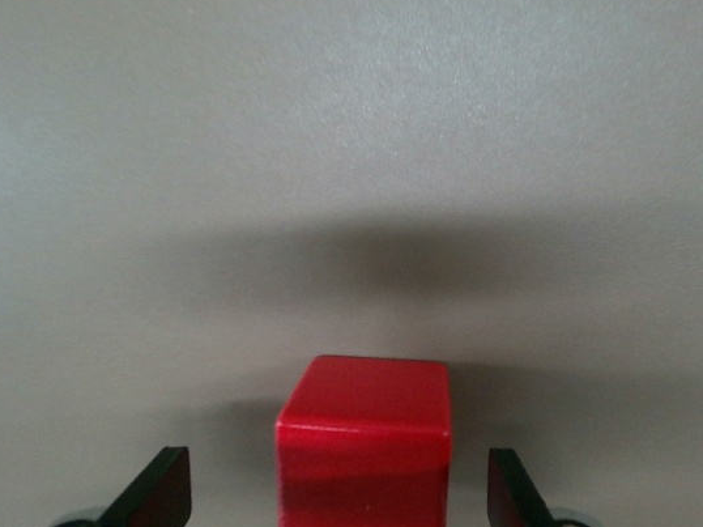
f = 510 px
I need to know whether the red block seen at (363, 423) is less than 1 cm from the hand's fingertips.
nope
